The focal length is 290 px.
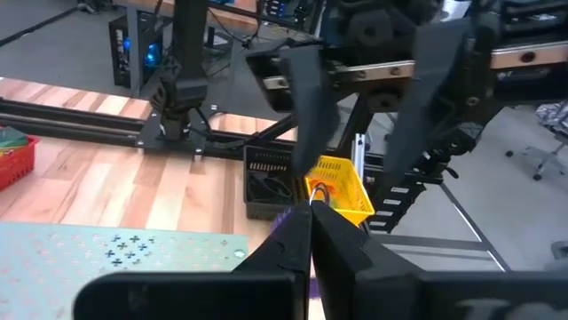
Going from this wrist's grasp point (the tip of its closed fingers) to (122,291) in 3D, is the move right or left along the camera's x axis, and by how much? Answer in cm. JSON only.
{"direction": "left", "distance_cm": 3.0}

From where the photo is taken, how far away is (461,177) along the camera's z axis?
2.618m

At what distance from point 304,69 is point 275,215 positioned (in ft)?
1.120

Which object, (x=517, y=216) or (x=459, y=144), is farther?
(x=517, y=216)

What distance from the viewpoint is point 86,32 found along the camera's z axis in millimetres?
3021

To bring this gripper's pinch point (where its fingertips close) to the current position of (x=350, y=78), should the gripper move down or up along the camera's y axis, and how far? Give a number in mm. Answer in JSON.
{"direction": "up", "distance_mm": 73}

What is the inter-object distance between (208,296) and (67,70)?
9.913ft

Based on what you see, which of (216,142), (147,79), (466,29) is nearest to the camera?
(466,29)

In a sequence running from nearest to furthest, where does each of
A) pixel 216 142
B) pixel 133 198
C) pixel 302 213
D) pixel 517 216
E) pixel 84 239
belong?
1. pixel 302 213
2. pixel 84 239
3. pixel 133 198
4. pixel 216 142
5. pixel 517 216

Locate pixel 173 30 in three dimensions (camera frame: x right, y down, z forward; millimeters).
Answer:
(-172, -202, 437)

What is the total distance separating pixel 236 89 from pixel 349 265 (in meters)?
2.922

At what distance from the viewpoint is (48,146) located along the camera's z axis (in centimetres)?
50.8

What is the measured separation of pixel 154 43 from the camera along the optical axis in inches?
97.74

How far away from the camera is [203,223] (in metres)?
0.461

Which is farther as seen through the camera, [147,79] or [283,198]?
[147,79]

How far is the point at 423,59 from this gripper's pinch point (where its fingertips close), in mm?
93

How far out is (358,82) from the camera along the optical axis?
188 millimetres

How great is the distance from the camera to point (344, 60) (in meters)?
0.184

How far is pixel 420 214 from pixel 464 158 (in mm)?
1363

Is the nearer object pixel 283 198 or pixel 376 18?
pixel 376 18

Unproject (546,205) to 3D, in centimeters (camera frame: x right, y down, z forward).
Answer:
(236.2, 38.8, 257.8)

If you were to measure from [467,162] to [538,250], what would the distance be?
1075 mm

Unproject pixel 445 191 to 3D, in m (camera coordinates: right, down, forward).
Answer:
(1.318, 0.236, 2.365)

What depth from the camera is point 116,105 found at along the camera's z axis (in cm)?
65.9

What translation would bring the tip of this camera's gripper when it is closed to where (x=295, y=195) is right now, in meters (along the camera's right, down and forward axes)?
(0.009, 0.040, 0.418)

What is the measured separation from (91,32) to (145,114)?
324.1 centimetres

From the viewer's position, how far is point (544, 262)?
1942 mm
